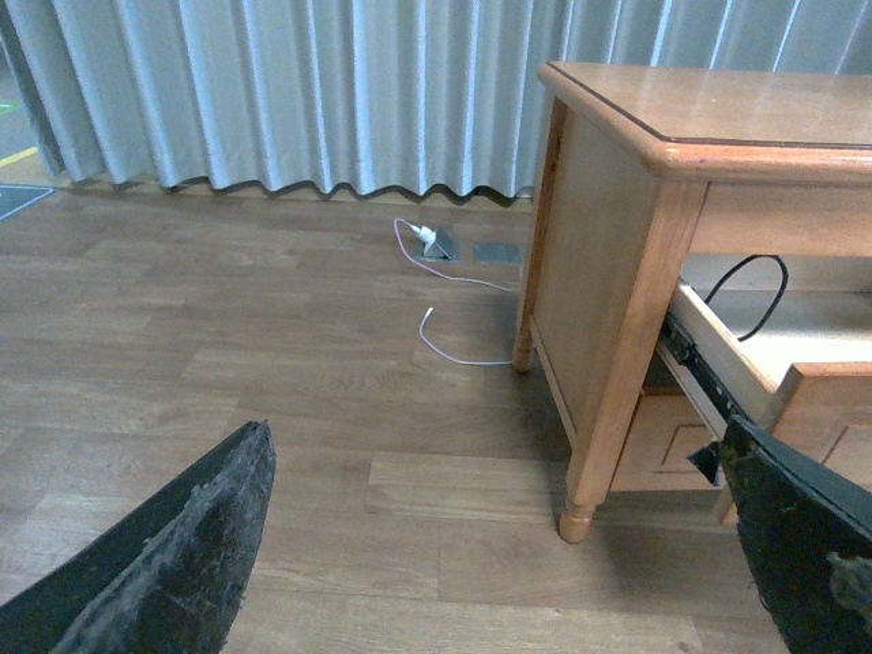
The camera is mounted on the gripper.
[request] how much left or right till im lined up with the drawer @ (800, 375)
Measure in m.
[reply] right: 0.208m
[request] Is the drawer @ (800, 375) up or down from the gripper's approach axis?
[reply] down
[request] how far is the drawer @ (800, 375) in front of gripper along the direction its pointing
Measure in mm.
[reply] ~187mm
